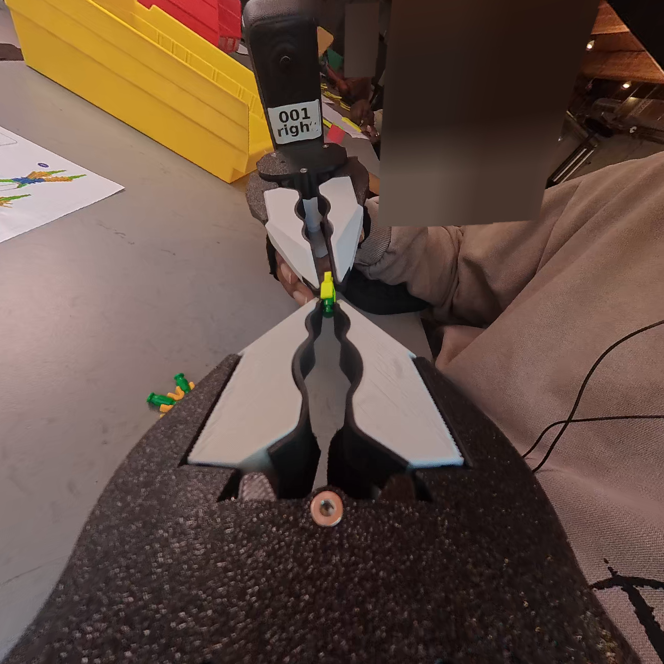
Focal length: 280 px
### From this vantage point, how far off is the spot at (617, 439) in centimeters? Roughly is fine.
18 cm

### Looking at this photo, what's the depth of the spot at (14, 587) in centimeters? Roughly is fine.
11 cm

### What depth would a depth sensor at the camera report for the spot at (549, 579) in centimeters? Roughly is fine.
5 cm

